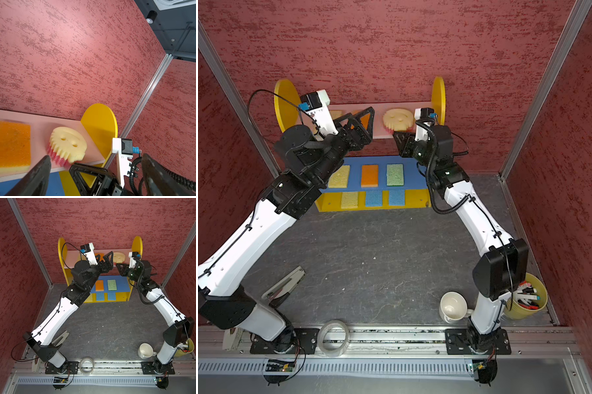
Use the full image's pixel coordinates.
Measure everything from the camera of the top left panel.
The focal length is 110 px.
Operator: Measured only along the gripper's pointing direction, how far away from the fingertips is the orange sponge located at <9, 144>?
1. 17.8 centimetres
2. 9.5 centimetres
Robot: 2
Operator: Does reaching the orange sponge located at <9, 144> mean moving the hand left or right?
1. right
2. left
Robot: 2
